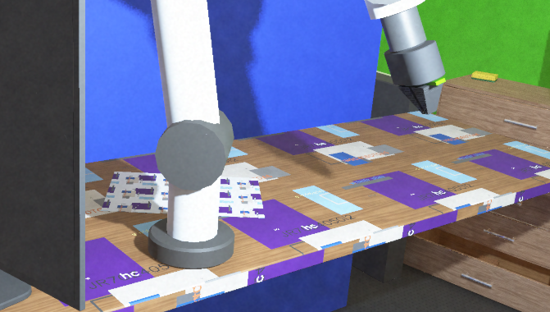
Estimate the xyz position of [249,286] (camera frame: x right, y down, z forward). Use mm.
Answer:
(-79, 405, 2305)

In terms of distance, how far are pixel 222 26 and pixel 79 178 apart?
1.22m

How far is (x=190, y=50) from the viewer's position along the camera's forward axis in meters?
1.07

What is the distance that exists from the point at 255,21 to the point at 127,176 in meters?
0.69

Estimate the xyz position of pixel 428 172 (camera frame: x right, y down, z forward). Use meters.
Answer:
(0.347, 0.038, 1.694)

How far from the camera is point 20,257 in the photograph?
0.89 m

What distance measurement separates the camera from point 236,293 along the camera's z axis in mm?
2276

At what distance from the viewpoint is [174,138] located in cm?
109.4

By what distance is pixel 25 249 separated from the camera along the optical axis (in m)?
0.88

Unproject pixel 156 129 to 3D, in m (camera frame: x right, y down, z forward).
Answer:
(-0.304, -0.069, 1.913)

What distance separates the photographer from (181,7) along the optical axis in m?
1.05

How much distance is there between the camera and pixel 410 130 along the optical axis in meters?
2.03

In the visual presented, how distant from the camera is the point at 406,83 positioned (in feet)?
3.58

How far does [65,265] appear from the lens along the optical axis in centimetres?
84.1
